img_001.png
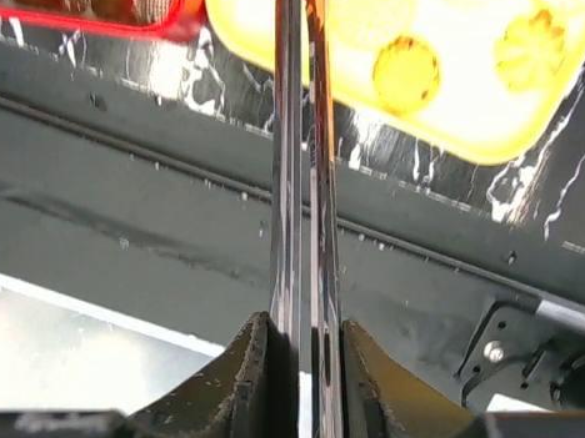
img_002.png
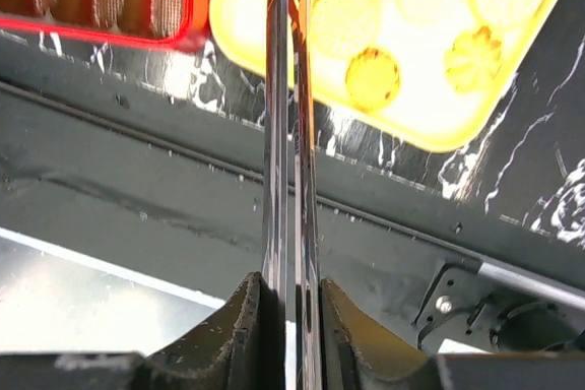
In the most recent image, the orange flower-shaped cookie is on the right.
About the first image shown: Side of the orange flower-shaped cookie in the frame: right.
